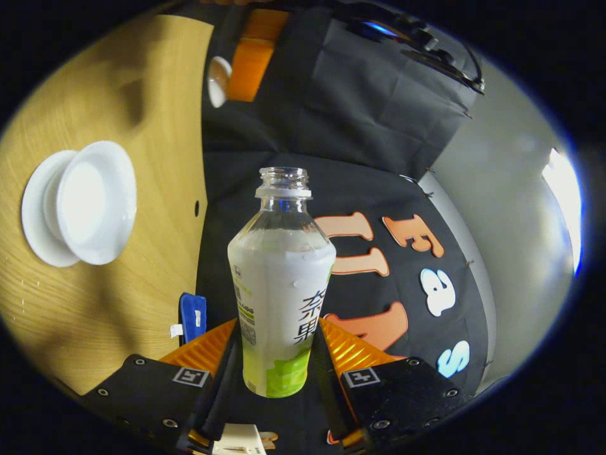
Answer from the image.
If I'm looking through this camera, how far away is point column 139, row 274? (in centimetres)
19 centimetres
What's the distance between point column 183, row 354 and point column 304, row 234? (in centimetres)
10 centimetres
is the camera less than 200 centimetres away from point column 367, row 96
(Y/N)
Y
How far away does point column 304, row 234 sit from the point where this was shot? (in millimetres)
91 millimetres
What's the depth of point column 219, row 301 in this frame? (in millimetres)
465 millimetres
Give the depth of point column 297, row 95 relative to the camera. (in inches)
29 inches
